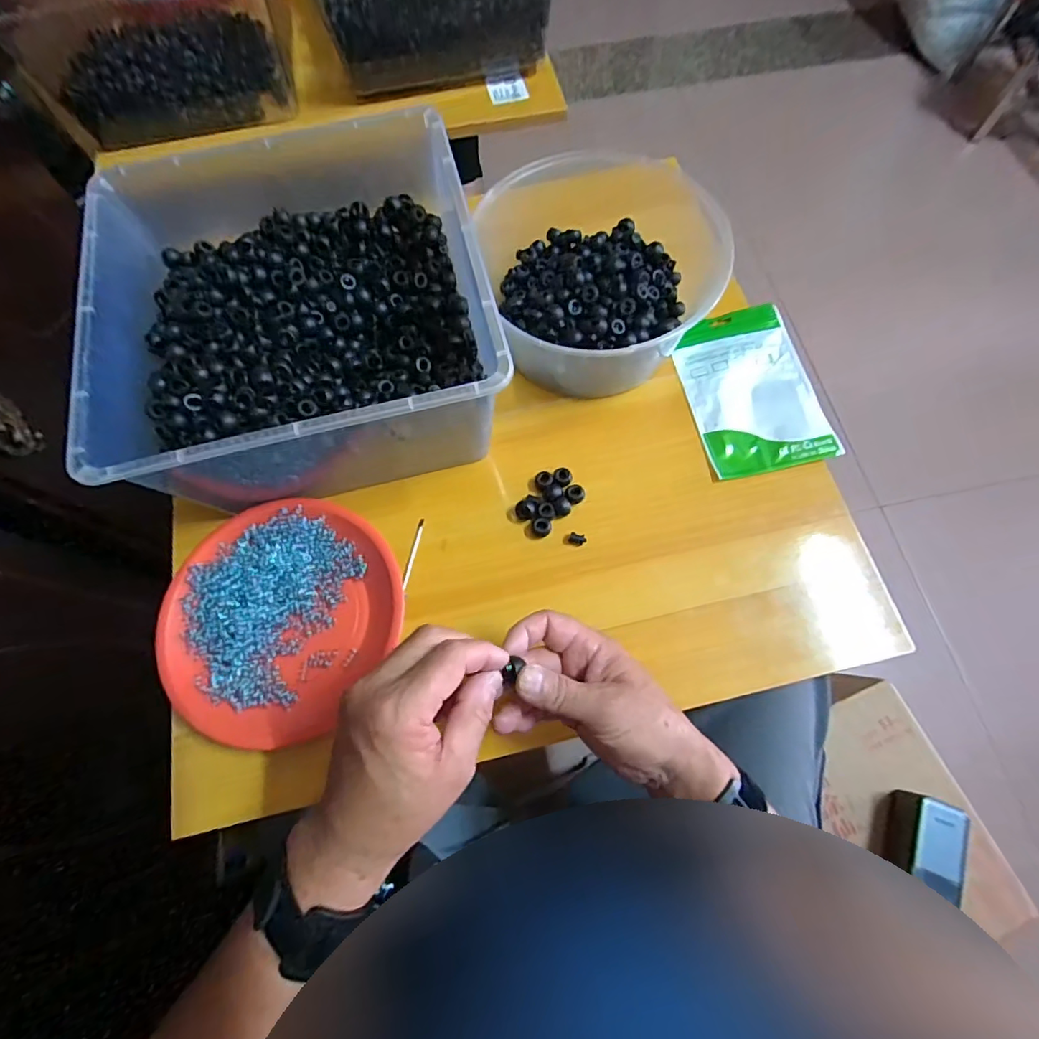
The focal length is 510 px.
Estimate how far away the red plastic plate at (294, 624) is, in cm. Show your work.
Edges: (279, 500), (279, 750)
Real size: about 21.4 cm
Size in pixels = 750 - 500 = 250 px
Depth = focal length * real size / size in pixels = 510 * 21.4 / 250 = 43.7 cm
